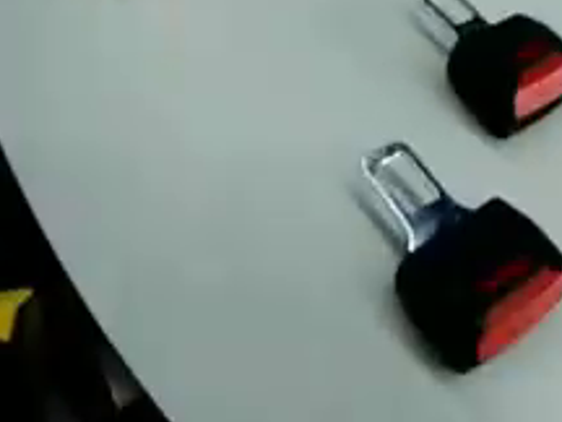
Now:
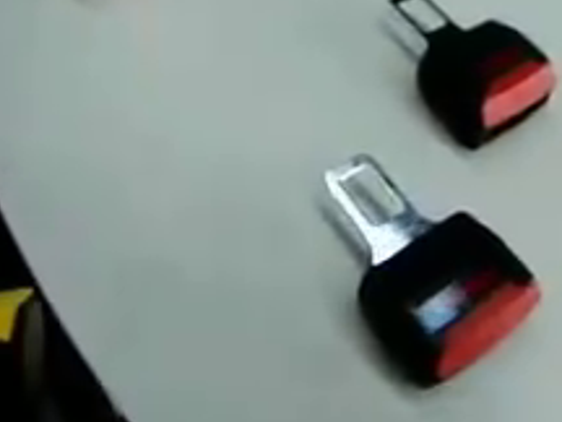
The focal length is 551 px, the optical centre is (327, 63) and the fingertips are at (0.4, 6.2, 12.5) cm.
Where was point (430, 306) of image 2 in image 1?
[470, 290]
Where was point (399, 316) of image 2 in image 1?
[437, 301]
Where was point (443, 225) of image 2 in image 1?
[479, 211]
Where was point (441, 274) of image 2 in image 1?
[478, 259]
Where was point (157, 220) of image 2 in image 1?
[189, 207]
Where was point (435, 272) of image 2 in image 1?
[473, 257]
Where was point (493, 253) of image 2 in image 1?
[529, 238]
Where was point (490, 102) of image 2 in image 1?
[521, 93]
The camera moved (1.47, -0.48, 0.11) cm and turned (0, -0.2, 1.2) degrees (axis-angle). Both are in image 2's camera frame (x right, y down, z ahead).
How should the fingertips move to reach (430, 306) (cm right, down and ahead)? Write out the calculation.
Match in image 1: (470, 290)
Lens distortion: significant, but it mostly cancels in the depth
Without the rotation = (470, 290) rotated by (0, 0.2, -1.2) degrees = (477, 287)
Parallax in x = 477 - 430 = 47 px
Pixels from centre = 477 - 327 = 150 px
Depth = (focal length * move right - pixels from centre * move ahead) / parallax = (551 * 1.47 - 150 * 0.11) / 47 = (809.97 - 16.5) / 47 = 793.47 / 47 = 16.9 cm
Right of the camera ~ 3.5 cm
Down from the camera ~ 8.1 cm
Offset = (right, down, depth) - fingertips = (3.5, 8.1, 16.9) - (0.4, 6.2, 12.5) = (3.1, 1.9, 4.4) cm
Between the fingers? no
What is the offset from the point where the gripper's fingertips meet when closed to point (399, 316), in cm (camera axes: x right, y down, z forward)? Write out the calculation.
Match in image 1: (437, 301)
Lens distortion: too large to triangulate
Depth by eye ~ 16.3 cm
Right of the camera ~ 2.3 cm
Down from the camera ~ 8.1 cm
Offset = (right, down, depth) - fingertips = (2.3, 8.1, 16.3) - (0.4, 6.2, 12.5) = (1.9, 1.9, 3.8) cm
Between the fingers? no
